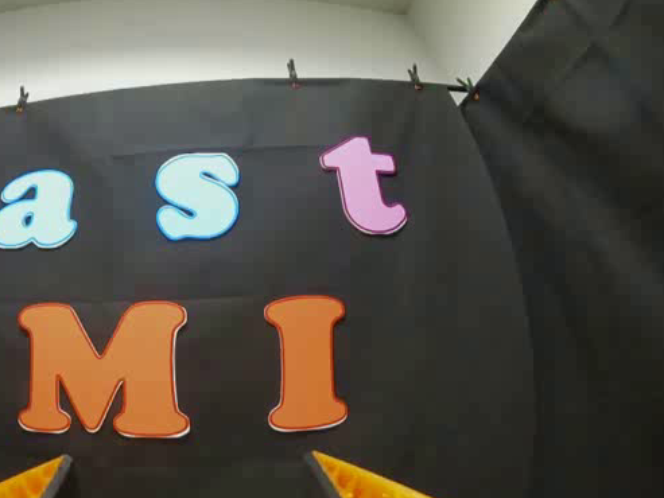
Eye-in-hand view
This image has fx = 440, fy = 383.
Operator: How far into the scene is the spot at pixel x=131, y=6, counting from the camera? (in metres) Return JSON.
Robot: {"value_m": 1.890}
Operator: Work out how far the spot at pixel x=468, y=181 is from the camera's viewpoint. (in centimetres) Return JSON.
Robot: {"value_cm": 109.8}
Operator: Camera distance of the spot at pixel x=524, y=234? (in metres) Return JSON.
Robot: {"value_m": 1.038}
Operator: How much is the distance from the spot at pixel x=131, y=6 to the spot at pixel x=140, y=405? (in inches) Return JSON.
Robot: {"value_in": 91.3}
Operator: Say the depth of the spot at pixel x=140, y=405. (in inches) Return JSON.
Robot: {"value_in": 27.3}
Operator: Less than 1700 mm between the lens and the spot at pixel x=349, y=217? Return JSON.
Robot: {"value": true}
